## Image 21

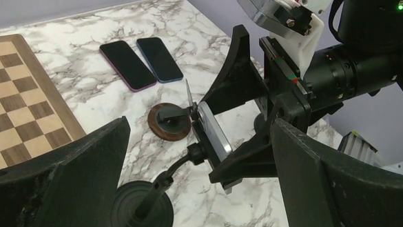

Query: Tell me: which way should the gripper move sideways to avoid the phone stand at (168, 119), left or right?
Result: right
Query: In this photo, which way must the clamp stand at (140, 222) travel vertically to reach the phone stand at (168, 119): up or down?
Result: up
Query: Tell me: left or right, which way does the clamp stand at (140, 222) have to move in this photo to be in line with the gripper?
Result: right
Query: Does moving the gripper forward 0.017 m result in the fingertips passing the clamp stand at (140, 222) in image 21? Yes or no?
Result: no
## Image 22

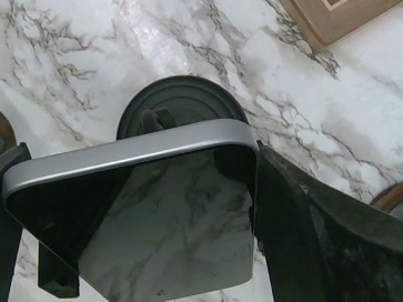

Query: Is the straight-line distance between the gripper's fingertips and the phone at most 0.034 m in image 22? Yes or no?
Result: yes
